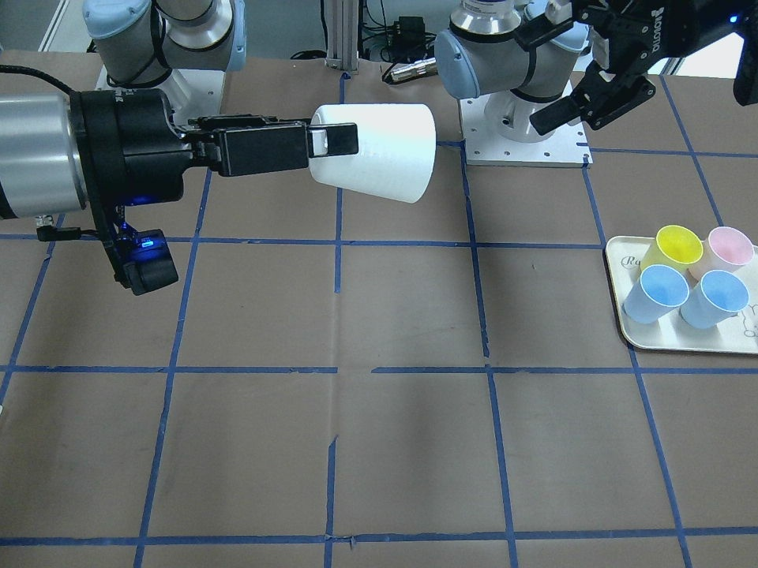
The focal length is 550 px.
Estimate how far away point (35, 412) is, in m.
0.80
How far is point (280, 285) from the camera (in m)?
0.92
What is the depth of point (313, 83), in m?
1.16
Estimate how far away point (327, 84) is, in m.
1.16
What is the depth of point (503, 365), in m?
0.87
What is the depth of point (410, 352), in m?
0.87
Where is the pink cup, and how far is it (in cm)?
(725, 248), 94.4 cm
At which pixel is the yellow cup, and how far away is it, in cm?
(675, 246), 93.9 cm
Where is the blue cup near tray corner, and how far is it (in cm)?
(658, 288), 90.6 cm
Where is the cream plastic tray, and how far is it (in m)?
(625, 255), 0.980 m
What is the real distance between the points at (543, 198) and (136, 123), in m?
0.84
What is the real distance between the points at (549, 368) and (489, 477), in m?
0.20
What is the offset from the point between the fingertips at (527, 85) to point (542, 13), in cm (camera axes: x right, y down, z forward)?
-0.1, -3.6, -4.2
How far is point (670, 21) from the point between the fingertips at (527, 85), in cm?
11.1
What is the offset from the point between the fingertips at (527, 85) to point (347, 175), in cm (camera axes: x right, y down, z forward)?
-14.1, 7.4, -1.4
